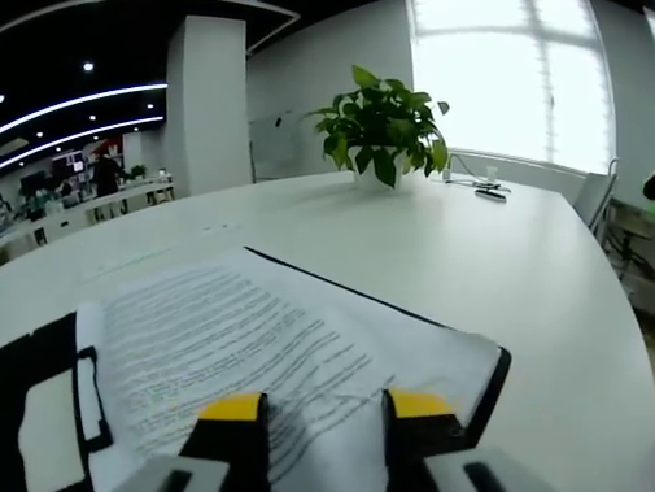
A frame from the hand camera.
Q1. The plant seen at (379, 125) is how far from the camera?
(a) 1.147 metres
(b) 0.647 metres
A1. b

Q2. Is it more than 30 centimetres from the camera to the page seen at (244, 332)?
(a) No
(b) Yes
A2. a

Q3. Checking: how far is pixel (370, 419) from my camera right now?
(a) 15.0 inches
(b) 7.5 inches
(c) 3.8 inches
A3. c

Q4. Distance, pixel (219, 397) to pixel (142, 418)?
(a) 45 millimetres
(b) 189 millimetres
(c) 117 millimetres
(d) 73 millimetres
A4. a

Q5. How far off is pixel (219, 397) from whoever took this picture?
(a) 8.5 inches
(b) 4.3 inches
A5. b

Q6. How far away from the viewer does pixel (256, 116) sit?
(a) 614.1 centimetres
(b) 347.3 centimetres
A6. b

